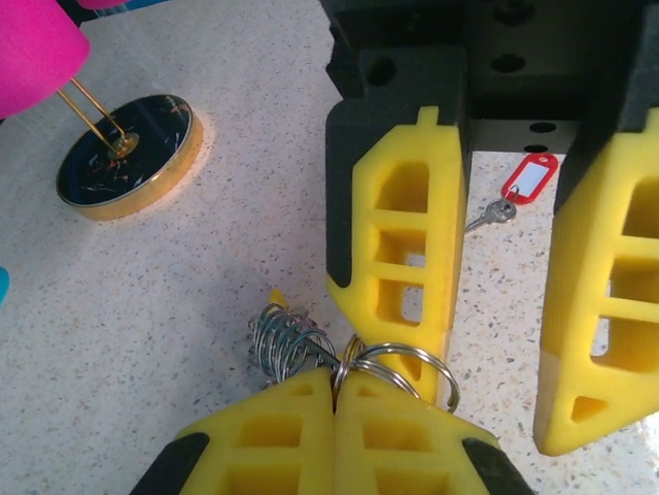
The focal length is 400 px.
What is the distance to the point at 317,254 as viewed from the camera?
0.288m

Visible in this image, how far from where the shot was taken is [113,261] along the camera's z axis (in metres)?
0.344

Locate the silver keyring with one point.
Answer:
(396,363)

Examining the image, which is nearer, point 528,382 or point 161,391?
point 528,382

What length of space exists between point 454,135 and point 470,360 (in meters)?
0.178

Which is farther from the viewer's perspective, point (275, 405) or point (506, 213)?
point (506, 213)

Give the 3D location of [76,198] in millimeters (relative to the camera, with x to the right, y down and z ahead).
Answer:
(-239, -46, 375)

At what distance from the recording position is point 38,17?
212 millimetres

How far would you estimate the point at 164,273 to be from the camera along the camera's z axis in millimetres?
320

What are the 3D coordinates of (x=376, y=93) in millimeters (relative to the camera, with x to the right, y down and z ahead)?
(9, -31, 80)

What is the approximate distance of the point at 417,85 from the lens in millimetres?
77

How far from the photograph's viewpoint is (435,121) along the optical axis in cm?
7.4

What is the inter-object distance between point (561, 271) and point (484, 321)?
6.20 inches

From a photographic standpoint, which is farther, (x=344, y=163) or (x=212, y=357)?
(x=212, y=357)

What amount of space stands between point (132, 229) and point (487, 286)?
0.984 feet

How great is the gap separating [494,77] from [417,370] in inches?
2.58

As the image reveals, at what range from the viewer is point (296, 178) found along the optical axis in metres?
0.335

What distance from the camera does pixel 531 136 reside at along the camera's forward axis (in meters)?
0.109
